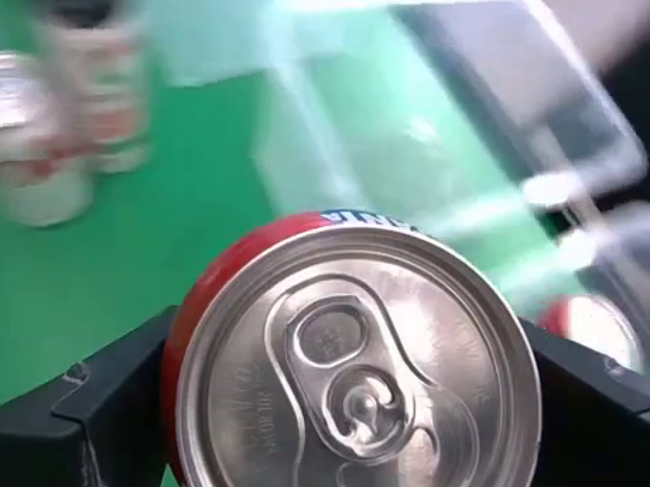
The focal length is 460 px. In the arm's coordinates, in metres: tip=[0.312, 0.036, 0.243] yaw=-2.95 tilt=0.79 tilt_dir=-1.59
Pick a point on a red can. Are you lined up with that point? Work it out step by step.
Red can: pixel (355, 374)
Spot straight below the gripper: (338, 332)
Offset right in the image ≈ -0.007 m, after correcting for the viewing angle (in raw pixels, the point is right of the landing spot)
Offset up in the image ≈ -0.015 m
Image right, in the arm's axes = (cos(yaw), sin(yaw)) = (cos(-2.95), sin(-2.95)) = (-0.982, -0.190)
Image up, in the arm's axes = (-sin(yaw), cos(yaw)) = (0.190, -0.982)
Move = offset right × image right + offset up × image up = -0.007 × (-0.982, -0.190) + (-0.015) × (0.190, -0.982) = (0.004, 0.016) m
New position = tip + move = (0.312, 0.036) + (0.004, 0.016) = (0.316, 0.052) m
Length of the move = √(0.004² + 0.016²) = 0.016 m
Lined up (within 0.02 m)? 0.016 < 0.02, so yes
